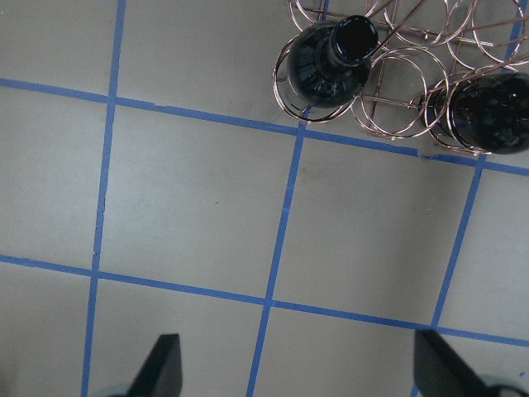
Please state the horizontal and vertical adjustment that aligns the gripper's axis with the bottle @ x=316, y=82. Use mm. Count right and up as positive.
Answer: [29, 139]
Looking at this photo, what's the depth of the bottle @ x=316, y=82 (mm)?
Answer: 311
